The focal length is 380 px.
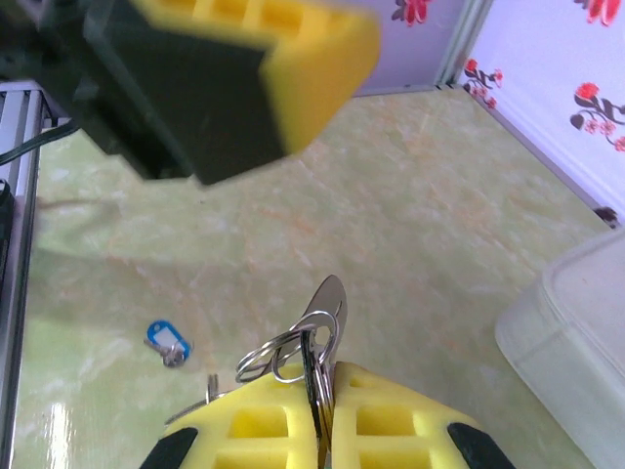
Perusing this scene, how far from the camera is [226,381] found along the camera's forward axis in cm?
33.0

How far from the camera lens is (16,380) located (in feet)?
1.019

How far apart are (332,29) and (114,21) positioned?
4.9 cm

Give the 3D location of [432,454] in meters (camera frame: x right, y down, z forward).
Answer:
(0.018, 0.033, 0.057)

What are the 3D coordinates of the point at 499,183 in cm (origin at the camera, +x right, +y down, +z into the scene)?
(27.1, -7.6, 55.6)

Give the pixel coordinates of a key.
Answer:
(329, 294)

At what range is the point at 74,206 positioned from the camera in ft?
1.414

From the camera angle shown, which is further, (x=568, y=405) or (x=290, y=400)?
(x=568, y=405)

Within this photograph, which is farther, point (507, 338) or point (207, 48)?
point (507, 338)

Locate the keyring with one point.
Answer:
[278,357]

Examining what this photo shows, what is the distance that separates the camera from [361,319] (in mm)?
386

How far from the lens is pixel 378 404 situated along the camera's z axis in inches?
2.81

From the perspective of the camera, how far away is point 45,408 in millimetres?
299

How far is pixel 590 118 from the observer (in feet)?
1.814

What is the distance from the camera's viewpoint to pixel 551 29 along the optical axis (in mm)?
584

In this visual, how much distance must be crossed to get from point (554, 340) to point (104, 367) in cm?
38.5

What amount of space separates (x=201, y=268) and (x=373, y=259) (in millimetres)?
190

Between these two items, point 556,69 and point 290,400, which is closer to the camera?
point 290,400

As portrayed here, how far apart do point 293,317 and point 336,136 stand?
0.311m
